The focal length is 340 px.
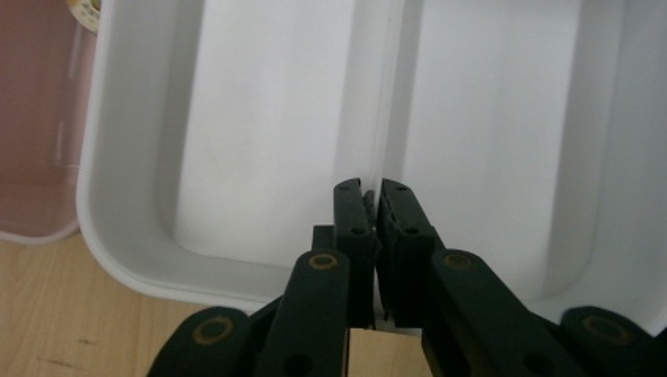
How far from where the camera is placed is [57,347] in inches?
10.39

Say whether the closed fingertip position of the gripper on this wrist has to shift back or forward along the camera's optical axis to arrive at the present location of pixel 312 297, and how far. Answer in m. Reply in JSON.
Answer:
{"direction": "back", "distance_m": 0.051}

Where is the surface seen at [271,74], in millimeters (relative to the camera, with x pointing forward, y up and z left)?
(191, 64, 35)

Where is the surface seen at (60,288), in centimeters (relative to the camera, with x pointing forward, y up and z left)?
(26.4, -7.8, 21.3)

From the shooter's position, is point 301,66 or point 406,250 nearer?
point 406,250

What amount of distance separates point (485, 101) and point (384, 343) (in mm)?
175

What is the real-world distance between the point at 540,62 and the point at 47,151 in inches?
13.48

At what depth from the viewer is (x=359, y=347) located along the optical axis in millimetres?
244

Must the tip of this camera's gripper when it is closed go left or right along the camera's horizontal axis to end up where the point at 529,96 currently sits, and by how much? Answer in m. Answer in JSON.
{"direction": "right", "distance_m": 0.097}

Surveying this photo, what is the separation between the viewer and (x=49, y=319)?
0.869ft

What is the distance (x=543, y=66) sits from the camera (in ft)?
0.609

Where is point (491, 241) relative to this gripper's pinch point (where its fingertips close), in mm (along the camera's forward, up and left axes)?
(87, -23, -83)

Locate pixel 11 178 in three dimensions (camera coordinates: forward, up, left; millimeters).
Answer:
(240, 7, 228)

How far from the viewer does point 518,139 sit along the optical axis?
18.6cm

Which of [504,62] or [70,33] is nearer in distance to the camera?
[504,62]

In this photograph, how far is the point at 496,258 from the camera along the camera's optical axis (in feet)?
0.658

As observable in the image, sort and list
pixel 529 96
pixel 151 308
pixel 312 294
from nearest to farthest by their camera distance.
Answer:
pixel 312 294 < pixel 529 96 < pixel 151 308

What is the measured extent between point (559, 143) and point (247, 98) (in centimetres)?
17.4

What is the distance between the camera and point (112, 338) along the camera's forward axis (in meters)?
0.260

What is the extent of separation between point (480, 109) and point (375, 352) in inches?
7.03

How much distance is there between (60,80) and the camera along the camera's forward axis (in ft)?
0.870

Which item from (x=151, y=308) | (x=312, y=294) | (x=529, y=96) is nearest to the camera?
(x=312, y=294)

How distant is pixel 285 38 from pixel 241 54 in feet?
0.087

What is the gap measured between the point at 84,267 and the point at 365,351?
225 millimetres

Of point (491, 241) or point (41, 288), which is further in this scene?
point (41, 288)

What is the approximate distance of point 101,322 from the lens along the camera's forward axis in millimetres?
261

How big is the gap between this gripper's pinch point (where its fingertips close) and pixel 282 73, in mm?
112
